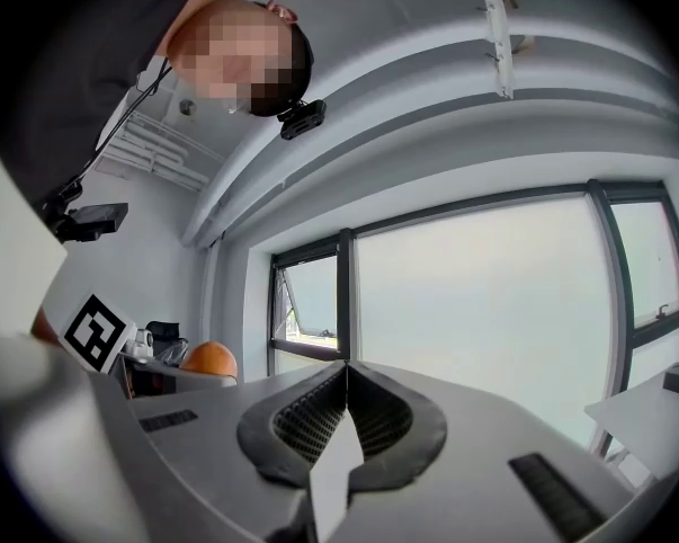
the camera and the surface at 417,327 more than 0.5 m apart? Reply YES or NO.

YES.

Give me the difference in range between the surface at 252,273 and the roll seen at 210,359, the first being farther.

1.34 m.

Which sits further from the lens, the surface at 316,343 or the surface at 474,321?

The surface at 316,343.

What's the distance from my viewpoint to the surface at 302,348?

1.25 m.

Determine whether the surface at 271,217 is positioned at a distance of less than 3 m from the camera. Reply YES or NO.

YES.

The surface at 302,348 is how far from the roll seen at 210,359?

1.22 m.

